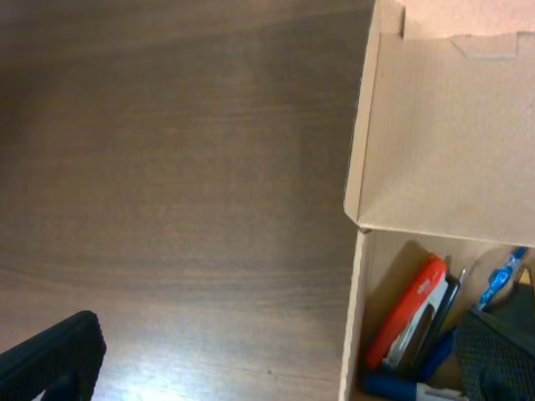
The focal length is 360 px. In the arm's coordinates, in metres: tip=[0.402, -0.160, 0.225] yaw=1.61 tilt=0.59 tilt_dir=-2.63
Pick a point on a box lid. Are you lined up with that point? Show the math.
Box lid: at (495, 159)
Spot straight below the gripper: (360, 257)
Gap right in the picture: about 0.085 m
Gap up in the picture: about 0.066 m
Picture right, in the arm's axes = (cos(yaw), sin(yaw)) = (cos(1.61), sin(1.61)) = (-0.039, 0.999)
Picture up, in the arm's axes = (-sin(yaw), cos(yaw)) = (-0.999, -0.039)
Move = gap right * picture right + gap up * picture up = 0.085 * (-0.039, 0.999) + 0.066 * (-0.999, -0.039) = (-0.069, 0.082) m
Target = tip + move = (0.402, -0.160) + (-0.069, 0.082) = (0.333, -0.078) m
Distance to move = sqrt((-0.069)^2 + 0.082^2) = 0.107 m
Lined up (within 0.02 m)? 0.107 >= 0.02, so no
